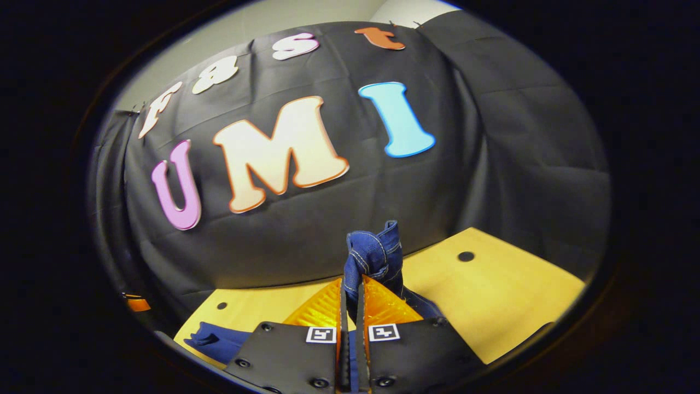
How far is the spot at (x=451, y=111) away from the spot at (x=203, y=184)? [cm]
Around 95.1 cm.
What is the distance between the camera and the spot at (x=203, y=184)? [cm]
Depth: 43.8 cm.
Checking: how far is the spot at (x=244, y=294) from the spot at (x=403, y=73)? [cm]
Close to 113.2 cm.
How far is the spot at (x=284, y=164) from where the picture was taken? [cm]
Maybe 48.9 cm.
Could you tell me how far apart the spot at (x=284, y=164) and the spot at (x=482, y=256) really are? [cm]
roughly 67.9 cm
Estimate the camera's range to the spot at (x=281, y=214). [cm]
It's about 52.3 cm away.
Is distance camera to the spot at (x=451, y=111) smaller than 30 cm?
no
